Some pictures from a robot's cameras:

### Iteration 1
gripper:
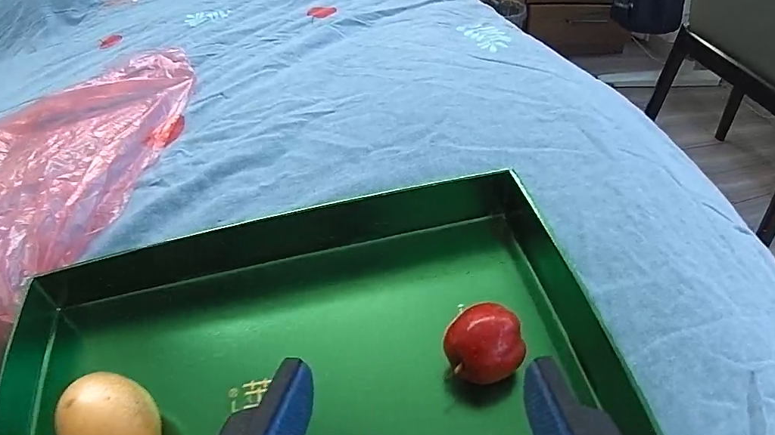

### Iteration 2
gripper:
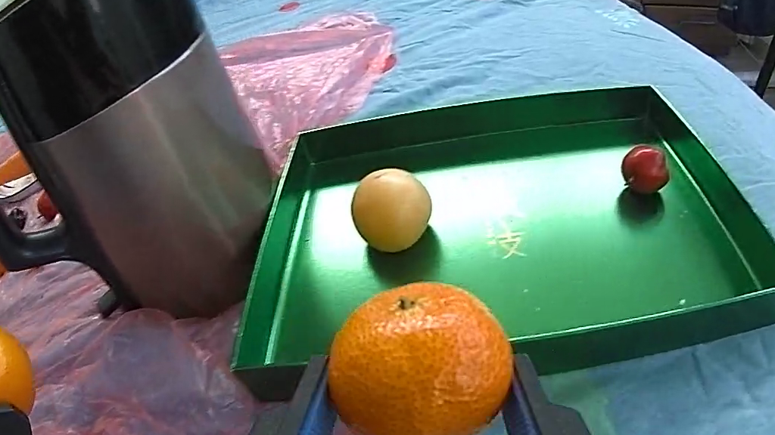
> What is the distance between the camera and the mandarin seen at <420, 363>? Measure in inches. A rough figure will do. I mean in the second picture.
4 inches
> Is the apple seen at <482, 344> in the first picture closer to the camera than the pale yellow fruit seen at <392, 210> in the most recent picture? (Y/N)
Y
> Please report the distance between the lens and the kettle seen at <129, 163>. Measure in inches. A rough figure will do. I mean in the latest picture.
8 inches
